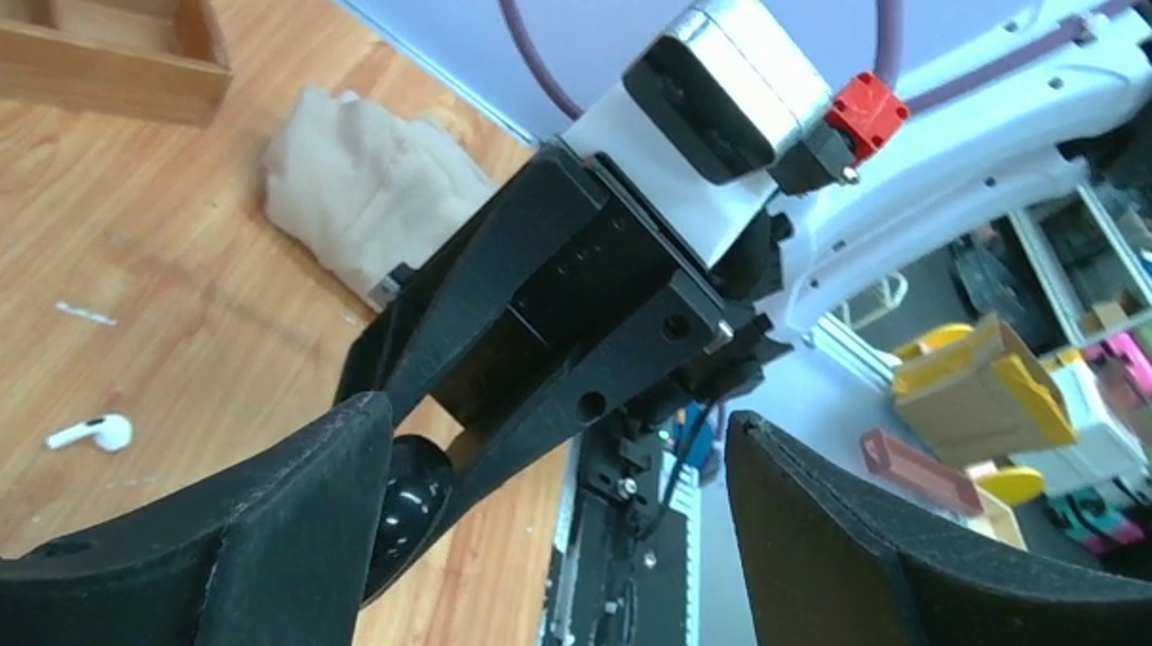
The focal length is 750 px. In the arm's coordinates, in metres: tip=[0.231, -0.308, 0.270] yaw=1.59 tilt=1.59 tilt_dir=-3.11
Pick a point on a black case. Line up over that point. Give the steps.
Black case: pixel (403, 506)
Where the gripper would land: (434, 506)
Gap right in the picture ≈ -0.008 m
Gap up in the picture ≈ -0.003 m
Picture right, in the arm's axes = (cos(yaw), sin(yaw)) = (cos(1.59), sin(1.59)) = (-0.019, 1.000)
Picture up, in the arm's axes = (-sin(yaw), cos(yaw)) = (-1.000, -0.019)
Move = gap right × picture right + gap up × picture up = -0.008 × (-0.019, 1.000) + (-0.003) × (-1.000, -0.019) = (0.003, -0.008) m
Target = tip + move = (0.231, -0.308) + (0.003, -0.008) = (0.234, -0.316) m
Length of the move = √(0.003² + (-0.008)²) = 0.009 m
Lined up already (within 0.02 m)? 0.009 < 0.02, so yes
